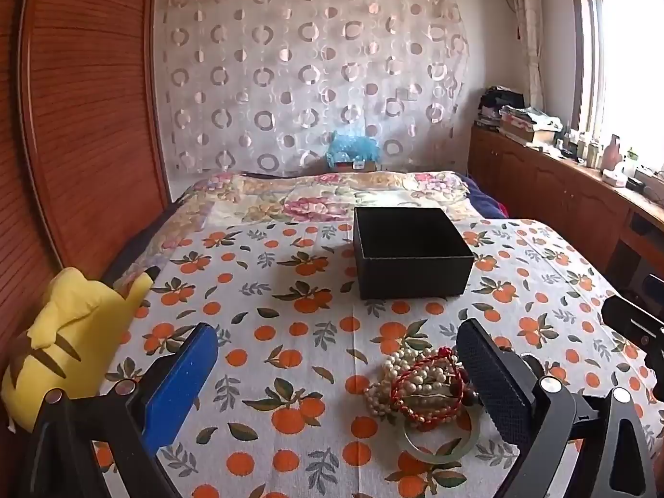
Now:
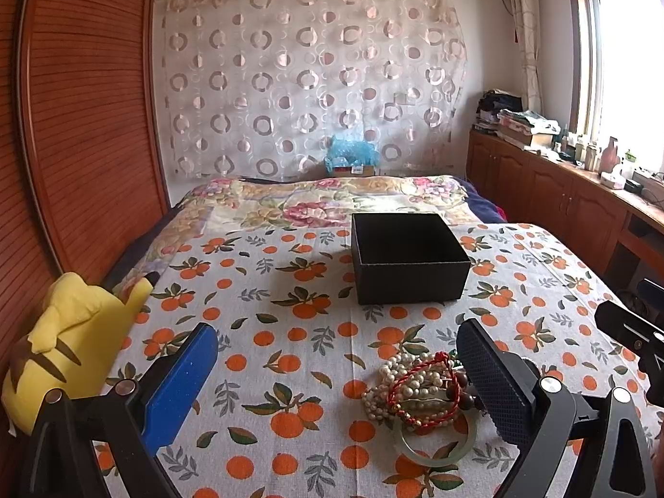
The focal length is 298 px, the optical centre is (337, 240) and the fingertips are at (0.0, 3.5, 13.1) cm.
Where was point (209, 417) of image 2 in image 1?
[209, 412]
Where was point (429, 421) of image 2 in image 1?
[432, 417]
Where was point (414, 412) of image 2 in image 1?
[417, 408]
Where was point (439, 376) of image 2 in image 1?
[442, 372]
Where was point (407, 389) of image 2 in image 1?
[410, 385]
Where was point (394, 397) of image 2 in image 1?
[397, 393]
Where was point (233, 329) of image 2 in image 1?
[234, 323]
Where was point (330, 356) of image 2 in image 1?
[332, 350]
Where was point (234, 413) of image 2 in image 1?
[235, 409]
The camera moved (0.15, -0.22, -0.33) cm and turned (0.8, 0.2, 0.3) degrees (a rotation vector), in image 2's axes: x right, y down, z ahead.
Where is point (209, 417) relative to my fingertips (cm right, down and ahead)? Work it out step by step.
In image 1: (209, 412)
Lens distortion: too large to triangulate
Depth ~ 20.2 cm
Right of the camera ~ -10.9 cm
Down from the camera ~ 15.0 cm
From the fingertips = (right, down, depth) - fingertips = (-10.9, 15.0, 20.2) - (0.0, 3.5, 13.1) = (-10.9, 11.5, 7.1) cm
Between the fingers? no
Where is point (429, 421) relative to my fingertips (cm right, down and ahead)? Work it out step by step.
In image 1: (432, 417)
Lens distortion: too large to triangulate
Depth ~ 19.7 cm
Right of the camera ~ 7.3 cm
Down from the camera ~ 14.4 cm
From the fingertips = (right, down, depth) - fingertips = (7.3, 14.4, 19.7) - (0.0, 3.5, 13.1) = (7.3, 10.9, 6.6) cm
Between the fingers? no
